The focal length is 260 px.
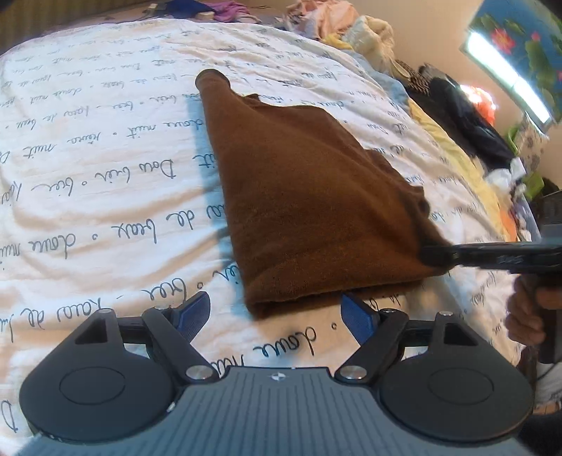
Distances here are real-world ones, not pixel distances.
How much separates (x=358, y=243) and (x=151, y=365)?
0.586 feet

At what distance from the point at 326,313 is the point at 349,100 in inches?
15.38

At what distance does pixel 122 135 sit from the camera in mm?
236

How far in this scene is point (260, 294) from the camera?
0.169 metres

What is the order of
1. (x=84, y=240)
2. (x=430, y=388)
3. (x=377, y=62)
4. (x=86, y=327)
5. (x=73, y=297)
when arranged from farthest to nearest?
(x=377, y=62), (x=84, y=240), (x=73, y=297), (x=86, y=327), (x=430, y=388)

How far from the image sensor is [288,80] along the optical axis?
1.386ft

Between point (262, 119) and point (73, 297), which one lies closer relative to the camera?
point (73, 297)

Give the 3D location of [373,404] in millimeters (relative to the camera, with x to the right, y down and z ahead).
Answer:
(22, 38, 47)

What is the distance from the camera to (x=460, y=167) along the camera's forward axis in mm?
500

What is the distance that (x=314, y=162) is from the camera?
22.6 centimetres

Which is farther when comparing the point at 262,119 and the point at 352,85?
the point at 352,85

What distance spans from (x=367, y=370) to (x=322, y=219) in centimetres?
14.5

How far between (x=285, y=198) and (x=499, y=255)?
0.625 feet

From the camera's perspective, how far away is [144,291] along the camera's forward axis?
0.159m

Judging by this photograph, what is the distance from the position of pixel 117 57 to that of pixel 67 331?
452 millimetres

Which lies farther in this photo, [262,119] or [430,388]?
[262,119]

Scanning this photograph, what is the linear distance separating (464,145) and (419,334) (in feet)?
3.060

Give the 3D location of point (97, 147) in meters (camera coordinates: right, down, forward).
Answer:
(-0.187, -0.092, 0.216)

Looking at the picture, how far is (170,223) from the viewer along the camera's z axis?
0.201m

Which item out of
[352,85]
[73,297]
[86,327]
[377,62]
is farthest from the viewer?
[377,62]

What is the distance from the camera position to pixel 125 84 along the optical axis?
0.288 metres

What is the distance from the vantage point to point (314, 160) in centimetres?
22.8

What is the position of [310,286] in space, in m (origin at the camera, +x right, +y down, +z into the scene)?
(0.023, 0.035, 0.177)
